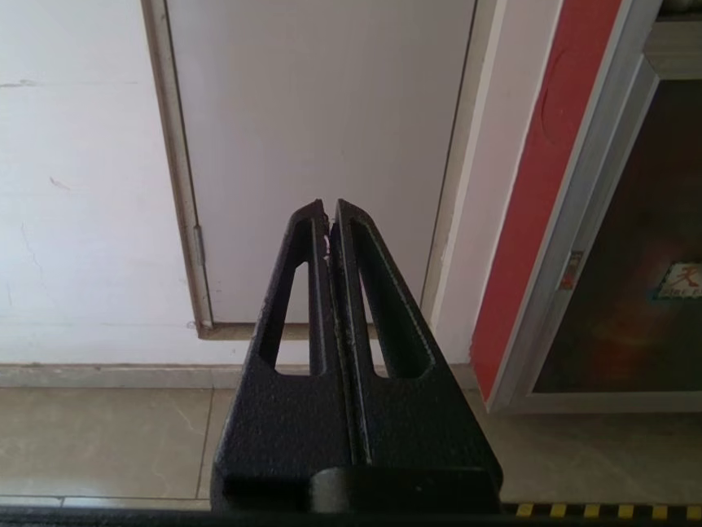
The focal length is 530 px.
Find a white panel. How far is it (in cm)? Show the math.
Location: (322, 103)
Edges: (186, 131), (451, 131)
Span in pixels = 451 - 186 = 265 px
Actual span ≈ 51.1 cm
Depth = focal length × actual span / span in pixels = 530 × 51.1 / 265 = 102.2 cm
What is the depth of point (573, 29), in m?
0.79
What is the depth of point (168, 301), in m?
1.28
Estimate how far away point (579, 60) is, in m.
0.78
